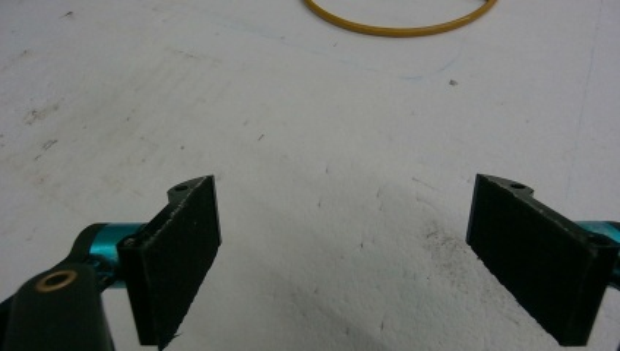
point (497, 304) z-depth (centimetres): 12
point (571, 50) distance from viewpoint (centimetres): 20
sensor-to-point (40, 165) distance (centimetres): 18
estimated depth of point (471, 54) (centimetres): 20
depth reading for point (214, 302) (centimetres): 13
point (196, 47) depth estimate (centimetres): 22
